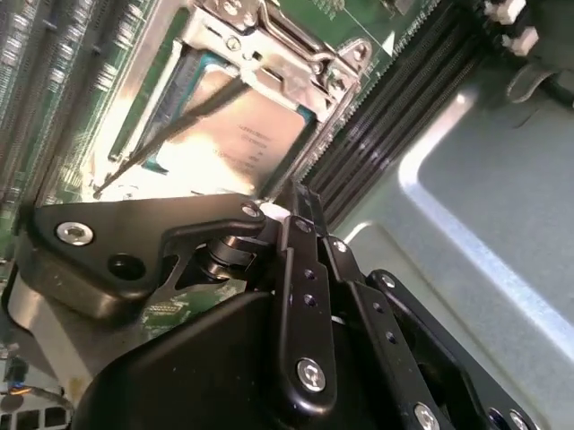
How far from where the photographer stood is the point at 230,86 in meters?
0.11

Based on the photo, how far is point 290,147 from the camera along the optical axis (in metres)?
0.13

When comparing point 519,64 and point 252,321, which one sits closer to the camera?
point 252,321

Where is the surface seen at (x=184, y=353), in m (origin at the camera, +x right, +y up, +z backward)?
(-0.018, -0.025, -0.063)

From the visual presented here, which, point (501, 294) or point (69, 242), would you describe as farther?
point (501, 294)

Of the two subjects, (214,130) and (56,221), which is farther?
(214,130)

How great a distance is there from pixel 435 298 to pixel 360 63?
0.339ft

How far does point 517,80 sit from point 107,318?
17.5 centimetres

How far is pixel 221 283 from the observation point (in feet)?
0.35

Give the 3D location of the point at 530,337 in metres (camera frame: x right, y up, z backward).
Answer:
(0.089, -0.045, -0.128)

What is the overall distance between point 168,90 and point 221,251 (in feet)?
0.16

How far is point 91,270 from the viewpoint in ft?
0.21

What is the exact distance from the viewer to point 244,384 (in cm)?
6.3

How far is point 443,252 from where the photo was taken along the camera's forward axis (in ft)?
0.52

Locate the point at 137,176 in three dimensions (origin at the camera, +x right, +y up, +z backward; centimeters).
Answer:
(-4.8, 1.2, -11.3)

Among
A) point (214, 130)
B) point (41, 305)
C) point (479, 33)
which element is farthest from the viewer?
point (479, 33)

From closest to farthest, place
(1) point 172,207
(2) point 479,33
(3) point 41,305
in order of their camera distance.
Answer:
(3) point 41,305 → (1) point 172,207 → (2) point 479,33

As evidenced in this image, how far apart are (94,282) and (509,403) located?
0.10 m

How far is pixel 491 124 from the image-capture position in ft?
0.53

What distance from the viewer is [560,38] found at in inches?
5.62

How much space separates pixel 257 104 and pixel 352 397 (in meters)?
0.09

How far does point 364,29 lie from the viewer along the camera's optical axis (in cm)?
12.2

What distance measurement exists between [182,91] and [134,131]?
0.061 feet
